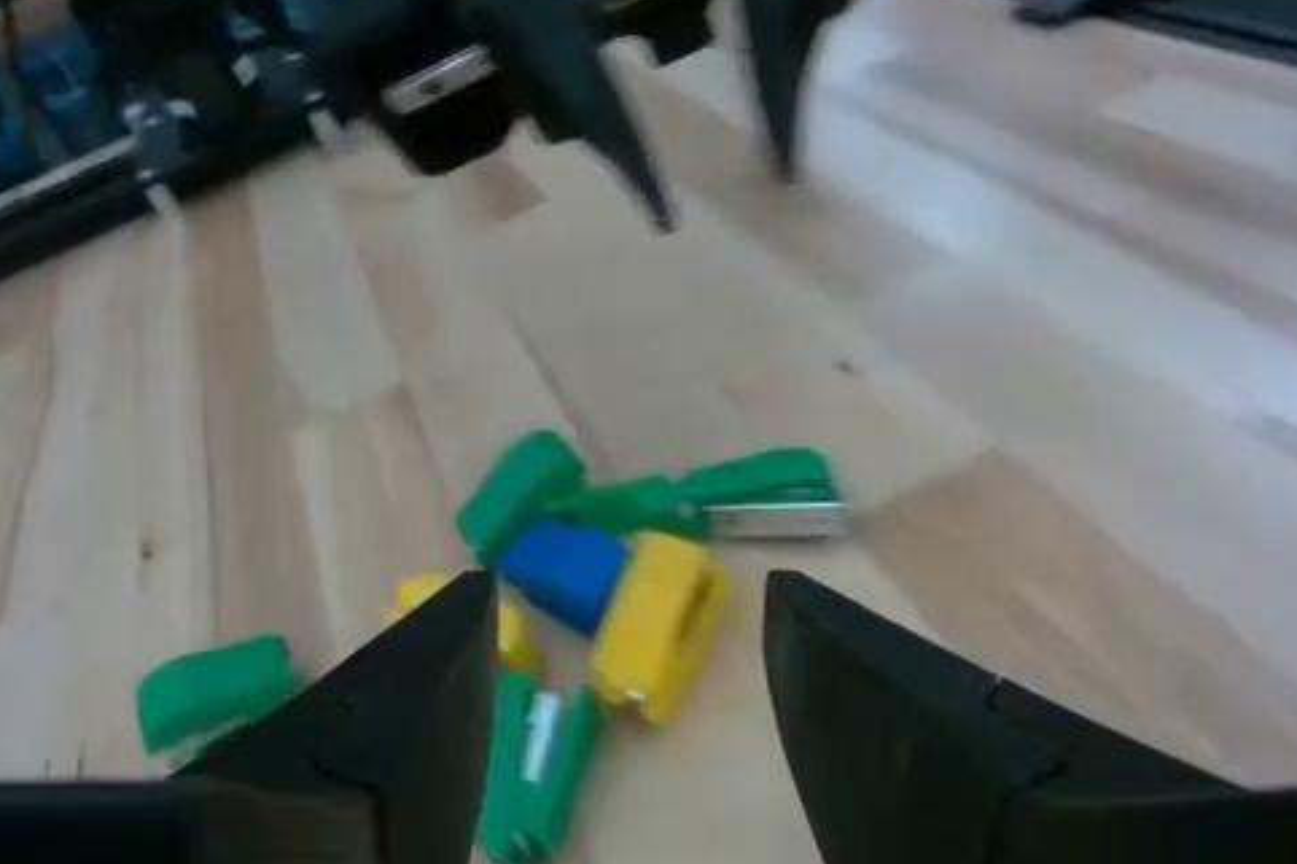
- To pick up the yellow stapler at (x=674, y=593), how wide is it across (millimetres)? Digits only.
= 25
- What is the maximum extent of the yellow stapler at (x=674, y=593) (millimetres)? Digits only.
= 37
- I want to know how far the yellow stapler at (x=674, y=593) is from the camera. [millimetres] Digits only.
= 191
